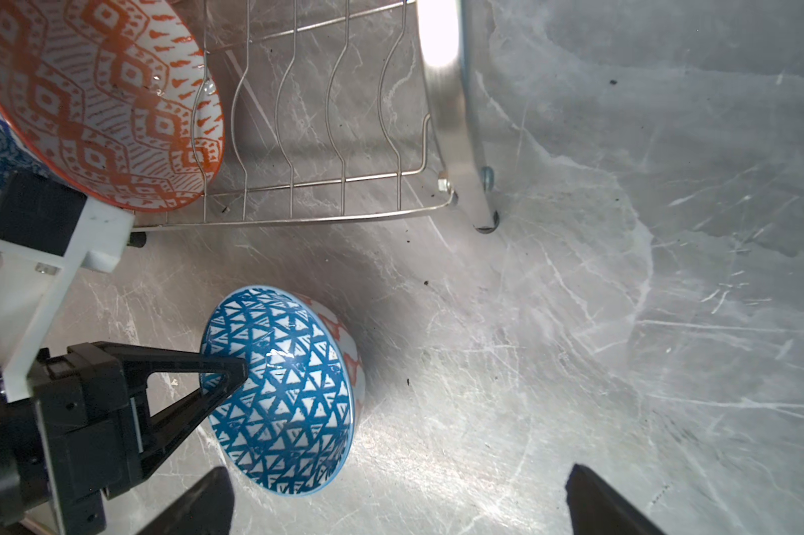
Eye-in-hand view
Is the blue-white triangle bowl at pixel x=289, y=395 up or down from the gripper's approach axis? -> down
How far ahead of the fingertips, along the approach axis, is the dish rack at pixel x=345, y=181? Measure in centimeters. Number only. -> 19.0
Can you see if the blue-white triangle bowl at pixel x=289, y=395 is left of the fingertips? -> yes
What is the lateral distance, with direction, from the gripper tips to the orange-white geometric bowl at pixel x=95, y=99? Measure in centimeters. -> left: 18.0
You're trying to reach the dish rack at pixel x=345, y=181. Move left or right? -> left
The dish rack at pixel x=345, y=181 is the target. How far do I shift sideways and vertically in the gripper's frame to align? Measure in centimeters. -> left: 3.6, then up: 4.5
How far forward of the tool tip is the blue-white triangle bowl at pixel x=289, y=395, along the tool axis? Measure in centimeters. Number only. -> 12.2
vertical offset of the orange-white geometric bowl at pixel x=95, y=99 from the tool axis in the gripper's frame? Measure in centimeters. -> up: 9.3
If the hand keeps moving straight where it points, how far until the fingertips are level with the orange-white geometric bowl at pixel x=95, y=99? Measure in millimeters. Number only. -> 169
